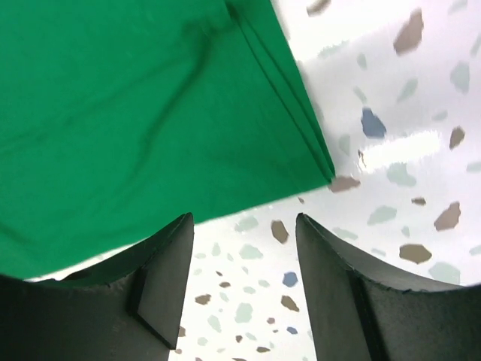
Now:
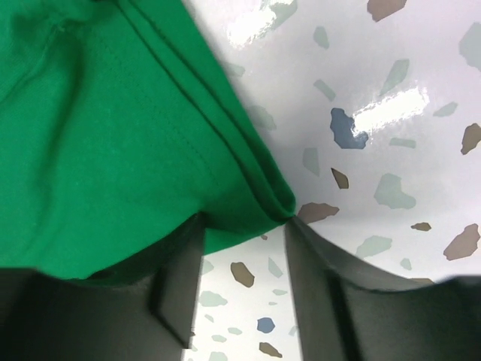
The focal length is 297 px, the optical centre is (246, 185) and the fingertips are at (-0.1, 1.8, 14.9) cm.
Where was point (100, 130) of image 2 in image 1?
[202, 104]
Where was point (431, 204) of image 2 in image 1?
[427, 185]
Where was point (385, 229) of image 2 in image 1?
[392, 201]
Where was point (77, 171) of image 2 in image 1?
[175, 133]
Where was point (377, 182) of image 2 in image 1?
[389, 164]
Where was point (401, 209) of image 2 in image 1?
[405, 186]
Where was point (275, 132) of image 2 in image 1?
[323, 120]
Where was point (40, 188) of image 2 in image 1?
[144, 143]
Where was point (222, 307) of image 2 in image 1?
[258, 261]
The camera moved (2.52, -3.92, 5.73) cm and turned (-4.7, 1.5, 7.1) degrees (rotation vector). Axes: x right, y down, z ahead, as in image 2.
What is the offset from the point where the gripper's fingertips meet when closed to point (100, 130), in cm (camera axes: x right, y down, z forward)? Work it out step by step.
Match in image 1: (202, 104)
Lens distortion: small
Without the rotation = (202, 104) rotated by (4.7, -1.5, -7.1) degrees = (181, 84)
Shift in x = 181 - 100 = 81 px
Pixels from centre = 181 - 246 = -65 px
Depth = (focal length * move right - pixels from centre * move ahead) / shift = (297 * 2.52 - (-65) * 5.73) / 81 = (748.44 - (-372.45)) / 81 = 1120.89 / 81 = 13.8 cm
Right of the camera = (x - centre x) * depth / focal length = (100 - 246) * 13.8 / 297 = -6.8 cm
Down from the camera = (y - centre y) * depth / focal length = (130 - 185) * 13.8 / 297 = -2.6 cm
From the fingertips = (right, down, depth) - fingertips = (-6.8, -2.6, 13.8) - (-0.1, 1.8, 14.9) = (-6.7, -4.4, -1.1) cm
Between the fingers? no
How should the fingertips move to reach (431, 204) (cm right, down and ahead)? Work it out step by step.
Match in image 1: (427, 185)
Lens distortion: small
Without the rotation = (427, 185) rotated by (4.7, -1.5, -7.1) degrees = (415, 139)
Shift in y = 139 - 204 = -65 px
Pixels from centre = 139 - 185 = -46 px
Depth = (focal length * move down - pixels from centre * move ahead) / shift = (297 * (-3.92) - (-46) * 5.73) / (-65) = (-1164.24 - (-263.58)) / (-65) = -900.66 / (-65) = 13.9 cm
Right of the camera = (x - centre x) * depth / focal length = (431 - 246) * 13.9 / 297 = 8.7 cm
Down from the camera = (y - centre y) * depth / focal length = (204 - 185) * 13.9 / 297 = 0.9 cm
From the fingertips = (right, down, depth) - fingertips = (8.7, 0.9, 13.9) - (-0.1, 1.8, 14.9) = (8.8, -0.9, -1.0) cm
Between the fingers? no
